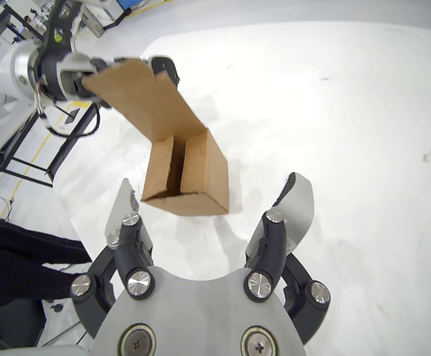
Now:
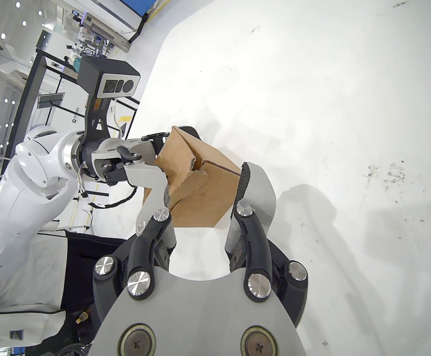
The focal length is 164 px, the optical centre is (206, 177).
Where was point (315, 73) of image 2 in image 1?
[267, 112]
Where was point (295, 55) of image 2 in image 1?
[257, 96]
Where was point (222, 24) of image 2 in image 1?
[209, 54]
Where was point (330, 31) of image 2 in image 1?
[282, 87]
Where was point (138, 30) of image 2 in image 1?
[117, 21]
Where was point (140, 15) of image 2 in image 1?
[123, 8]
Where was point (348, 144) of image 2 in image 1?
[279, 160]
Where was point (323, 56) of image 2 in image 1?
[274, 102]
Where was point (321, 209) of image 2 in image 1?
[259, 200]
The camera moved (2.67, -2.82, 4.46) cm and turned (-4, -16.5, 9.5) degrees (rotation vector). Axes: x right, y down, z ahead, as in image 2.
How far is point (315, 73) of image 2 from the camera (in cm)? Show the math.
In image 1: (267, 112)
Lens distortion: too large to triangulate
Estimated depth ≈ 16.2 cm
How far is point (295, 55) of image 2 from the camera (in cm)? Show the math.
In image 1: (257, 96)
Lens distortion: too large to triangulate
Estimated depth ≈ 18.1 cm
